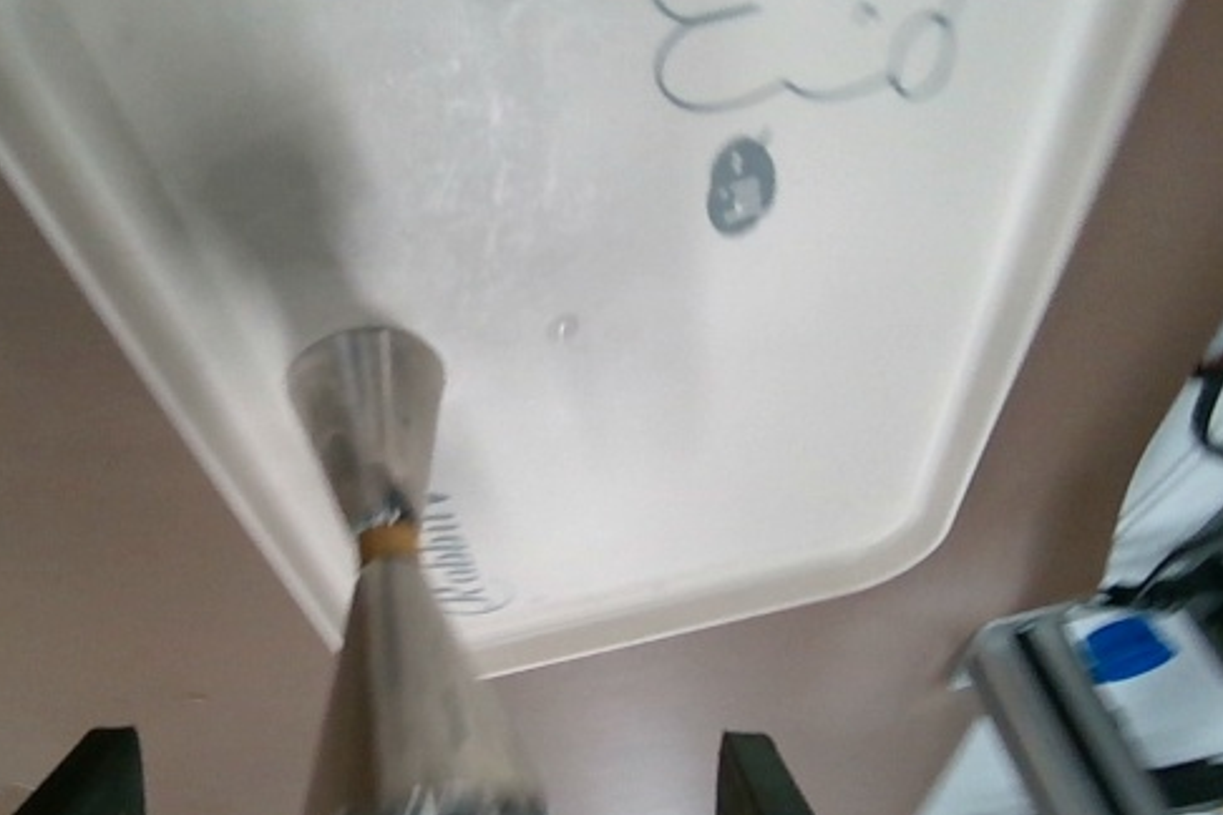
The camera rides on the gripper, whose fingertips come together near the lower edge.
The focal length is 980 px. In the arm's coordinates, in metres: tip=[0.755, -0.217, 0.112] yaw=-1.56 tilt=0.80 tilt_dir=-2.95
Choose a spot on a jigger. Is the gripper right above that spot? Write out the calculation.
Jigger: pixel (393, 637)
Where the gripper would land: (427, 771)
Gap right in the picture ≈ -0.003 m
Gap up in the picture ≈ -0.005 m (measured in the arm's xy plane; from this camera angle, the point appears above the landing spot)
Picture right, in the arm's axes = (cos(yaw), sin(yaw)) = (cos(-1.56), sin(-1.56)) = (0.011, -1.000)
Picture up, in the arm's axes = (-sin(yaw), cos(yaw)) = (1.000, 0.011)
Move = gap right × picture right + gap up × picture up = -0.003 × (0.011, -1.000) + (-0.005) × (1.000, 0.011) = (-0.005, 0.003) m
New position = tip + move = (0.755, -0.217) + (-0.005, 0.003) = (0.750, -0.214) m
Length of the move = √((-0.005)² + 0.003²) = 0.006 m
Lined up (within 0.02 m)? 0.006 < 0.02, so yes
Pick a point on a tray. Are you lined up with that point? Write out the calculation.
Tray: pixel (509, 109)
Where the gripper would land: (427, 771)
Gap right in the picture ≈ 0.036 m
Gap up in the picture ≈ 0.057 m
Picture right, in the arm's axes = (cos(yaw), sin(yaw)) = (cos(-1.56), sin(-1.56)) = (0.011, -1.000)
Picture up, in the arm's axes = (-sin(yaw), cos(yaw)) = (1.000, 0.011)
Move = gap right × picture right + gap up × picture up = 0.036 × (0.011, -1.000) + 0.057 × (1.000, 0.011) = (0.057, -0.035) m
New position = tip + move = (0.755, -0.217) + (0.057, -0.035) = (0.812, -0.252) m
Length of the move = √(0.057² + (-0.035)²) = 0.067 m
Lined up (within 0.02 m)? 0.067 ≥ 0.02, so no
